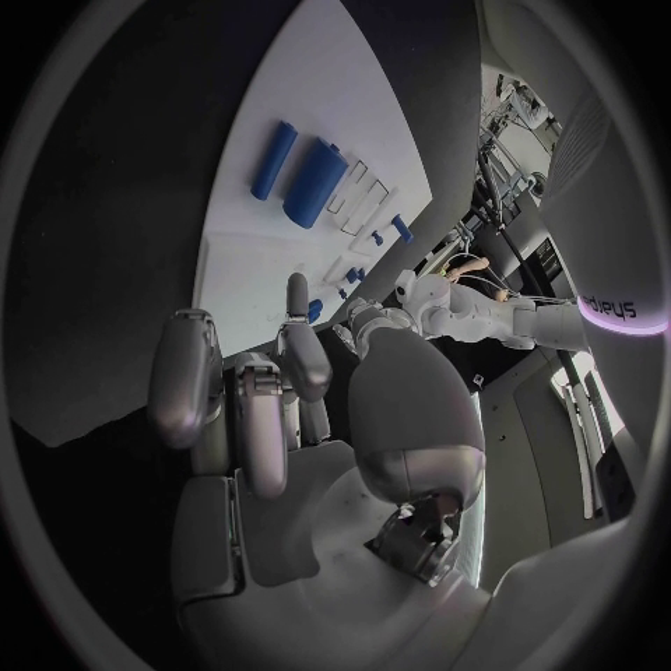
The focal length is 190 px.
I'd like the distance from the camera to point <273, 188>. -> about 0.141 m
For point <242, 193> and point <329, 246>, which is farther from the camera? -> point <329, 246>
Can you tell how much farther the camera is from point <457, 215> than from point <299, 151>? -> about 0.407 m
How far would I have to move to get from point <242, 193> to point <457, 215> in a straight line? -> about 0.714 m
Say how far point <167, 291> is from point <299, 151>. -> about 0.165 m
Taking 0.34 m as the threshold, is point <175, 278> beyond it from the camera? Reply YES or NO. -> NO
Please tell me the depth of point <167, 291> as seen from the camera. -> about 0.144 m
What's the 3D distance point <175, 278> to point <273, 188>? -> about 0.118 m
